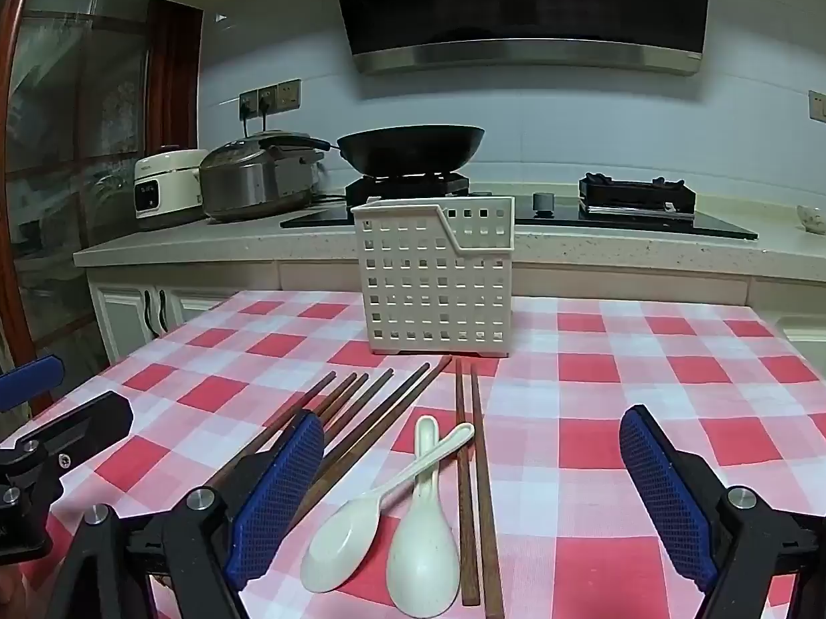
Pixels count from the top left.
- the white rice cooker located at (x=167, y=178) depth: 90.0 centimetres
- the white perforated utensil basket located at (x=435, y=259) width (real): 14.2 centimetres
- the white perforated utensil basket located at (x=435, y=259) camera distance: 37.2 centimetres
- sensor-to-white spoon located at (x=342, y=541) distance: 17.1 centimetres
